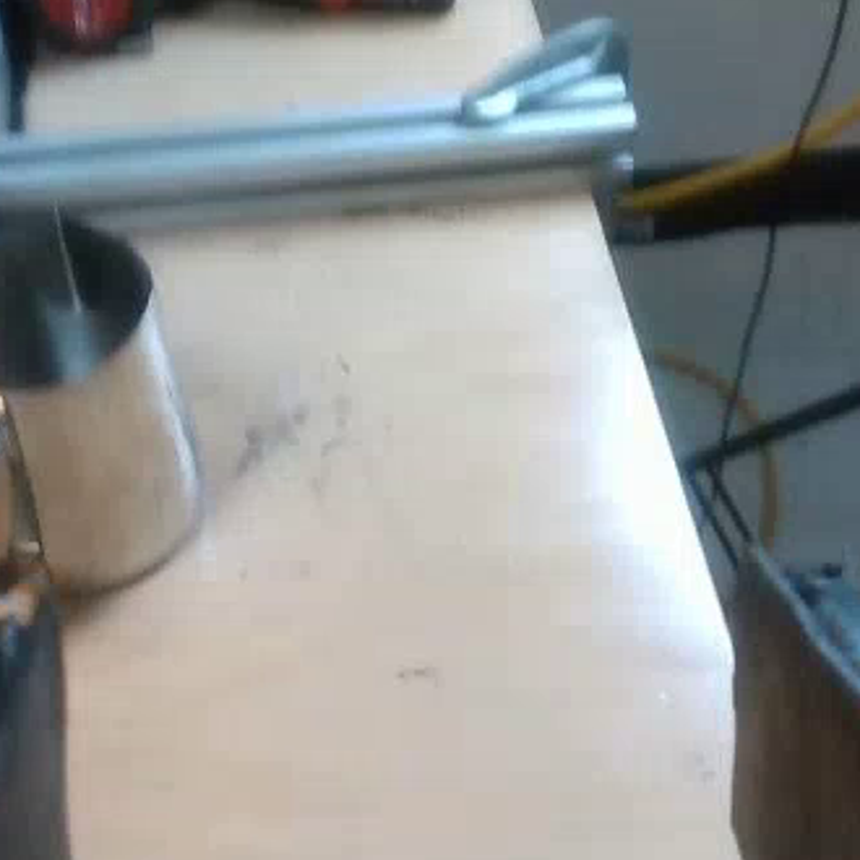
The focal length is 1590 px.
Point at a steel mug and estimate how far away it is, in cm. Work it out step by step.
Position in the image: (24, 334)
Edges: (4, 229), (76, 589)
Span in pixels = sqrt((76 - 4)**2 + (589 - 229)**2) = 367 px
Physical span ~ 10.9 cm
Depth = focal length * physical span / span in pixels = 1590 * 10.9 / 367 = 47.2 cm
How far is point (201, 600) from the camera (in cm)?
48.1
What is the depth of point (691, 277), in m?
1.723
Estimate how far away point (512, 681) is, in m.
0.455
